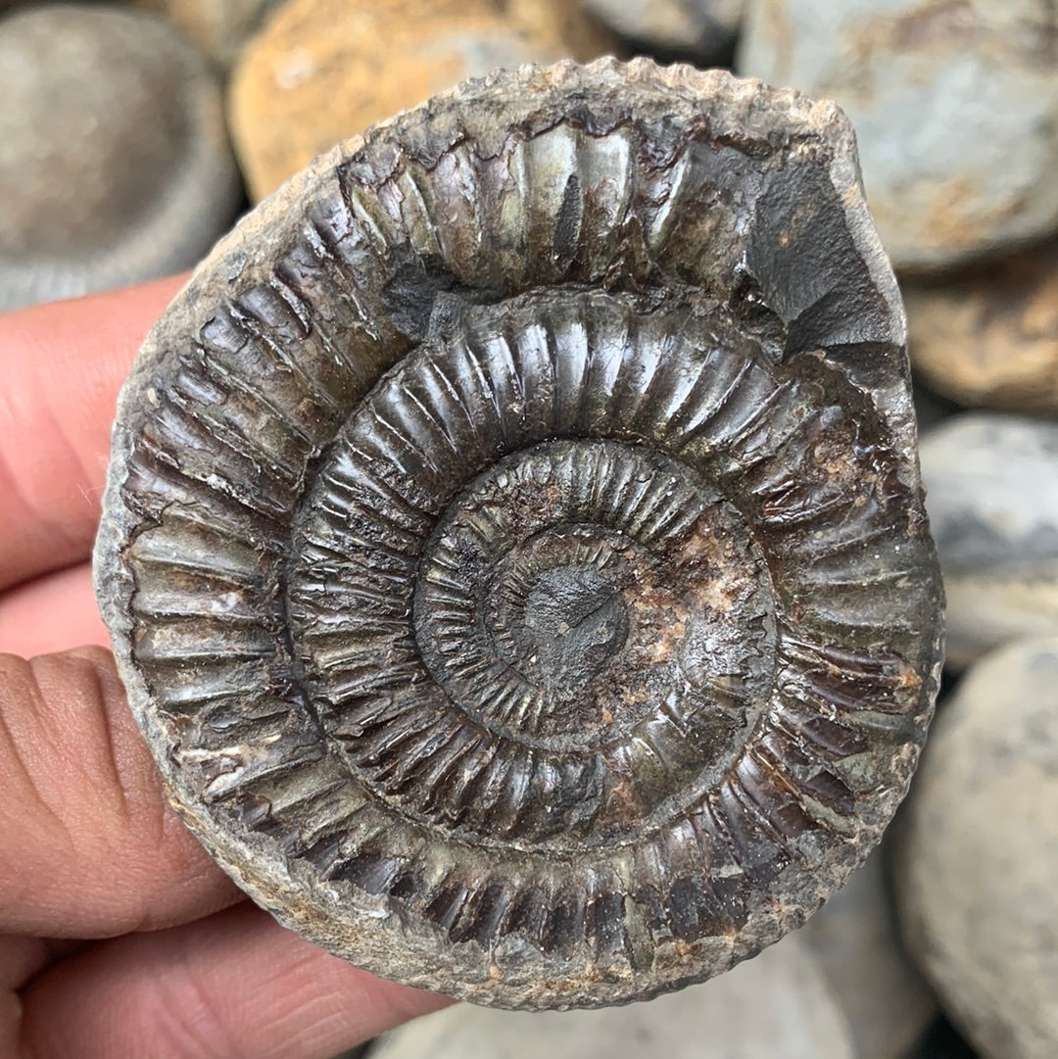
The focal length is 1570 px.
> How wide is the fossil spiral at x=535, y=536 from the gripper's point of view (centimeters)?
Around 6.2cm, I'd say.
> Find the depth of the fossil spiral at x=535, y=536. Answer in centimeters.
About 11.7cm.
